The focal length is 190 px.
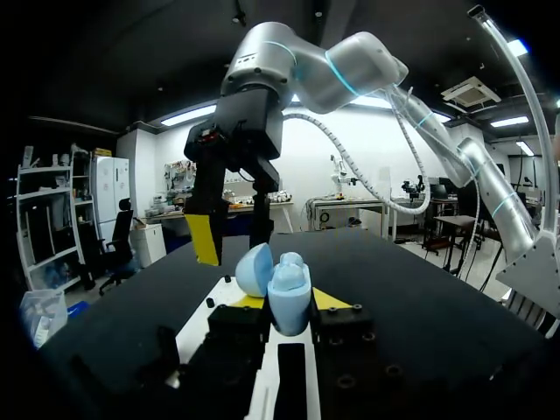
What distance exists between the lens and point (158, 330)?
0.115 m

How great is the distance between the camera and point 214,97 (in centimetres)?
244.2

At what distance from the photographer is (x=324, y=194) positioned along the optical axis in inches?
119.53

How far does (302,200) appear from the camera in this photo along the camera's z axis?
305.5 cm

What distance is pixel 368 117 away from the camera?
2.876 m

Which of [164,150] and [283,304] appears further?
[164,150]

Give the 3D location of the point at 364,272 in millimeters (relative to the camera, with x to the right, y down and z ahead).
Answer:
(138, 100, 327)

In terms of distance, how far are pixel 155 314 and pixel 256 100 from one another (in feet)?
1.060

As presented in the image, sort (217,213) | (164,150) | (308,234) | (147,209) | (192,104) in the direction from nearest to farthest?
(217,213) → (308,234) → (192,104) → (147,209) → (164,150)

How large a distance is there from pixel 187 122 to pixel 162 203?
1.696 m

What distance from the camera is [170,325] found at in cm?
18.0

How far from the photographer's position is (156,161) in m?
2.985

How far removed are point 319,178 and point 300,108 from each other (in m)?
1.338

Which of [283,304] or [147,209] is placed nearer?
[283,304]

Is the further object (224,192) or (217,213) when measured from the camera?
(224,192)

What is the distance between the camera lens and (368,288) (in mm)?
270

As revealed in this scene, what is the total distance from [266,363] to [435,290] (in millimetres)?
269

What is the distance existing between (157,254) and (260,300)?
2.957m

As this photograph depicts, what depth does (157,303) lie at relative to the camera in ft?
0.751

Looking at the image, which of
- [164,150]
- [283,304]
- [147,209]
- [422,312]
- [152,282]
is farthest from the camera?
[164,150]

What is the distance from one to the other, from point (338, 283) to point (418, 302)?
0.464 feet

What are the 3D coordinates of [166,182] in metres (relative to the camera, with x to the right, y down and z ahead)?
(-2.528, -0.761, 3.025)

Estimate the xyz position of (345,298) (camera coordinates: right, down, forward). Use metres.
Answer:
(0.078, 0.117, 0.251)
